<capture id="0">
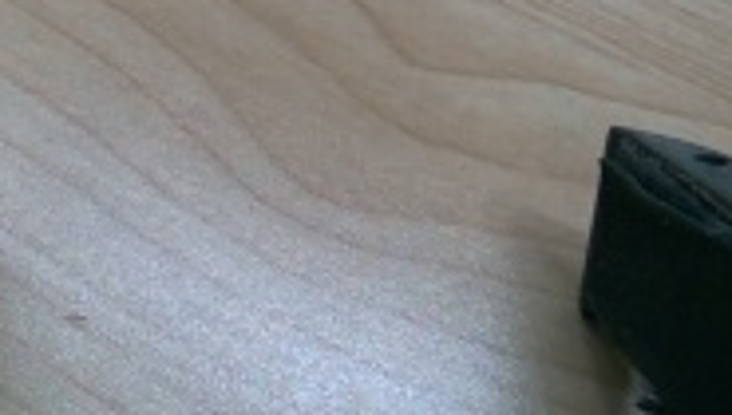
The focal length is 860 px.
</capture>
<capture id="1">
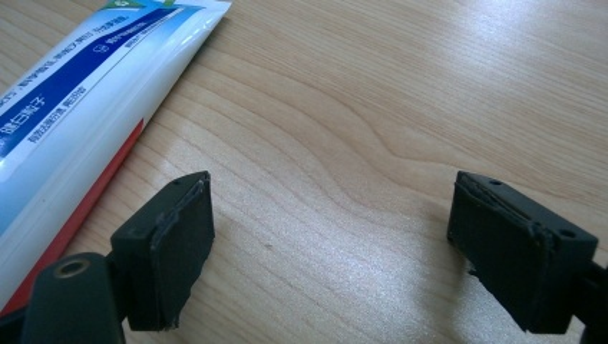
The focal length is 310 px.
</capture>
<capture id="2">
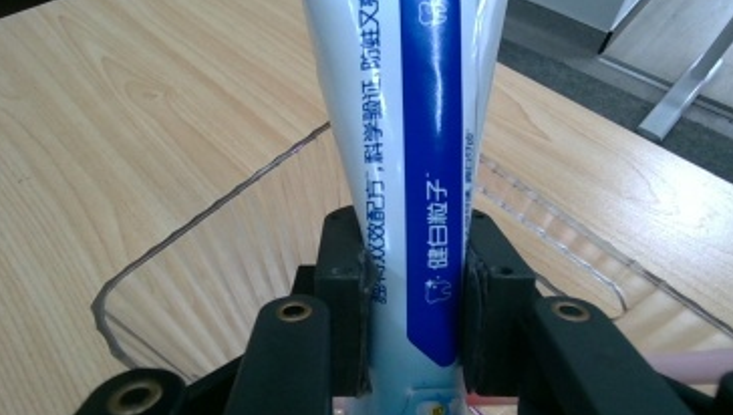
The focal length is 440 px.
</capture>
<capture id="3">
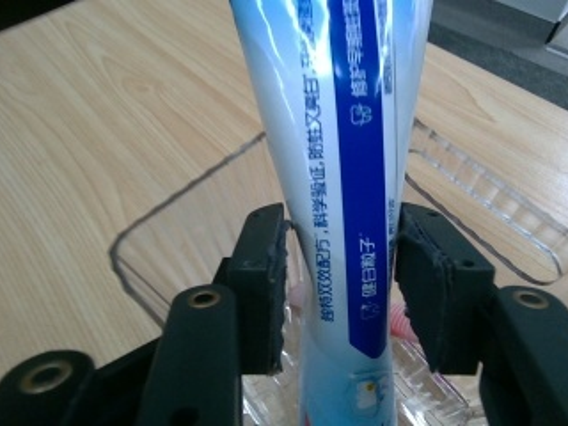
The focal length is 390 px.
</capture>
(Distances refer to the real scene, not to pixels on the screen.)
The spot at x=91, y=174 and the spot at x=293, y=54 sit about 9.0 in from each other.
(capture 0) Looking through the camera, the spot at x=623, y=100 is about 5.0 in away.
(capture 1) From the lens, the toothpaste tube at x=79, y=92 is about 3.9 in away.
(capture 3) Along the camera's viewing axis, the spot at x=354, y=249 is 3.1 in out.
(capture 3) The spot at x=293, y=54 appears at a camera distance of 2.8 in.
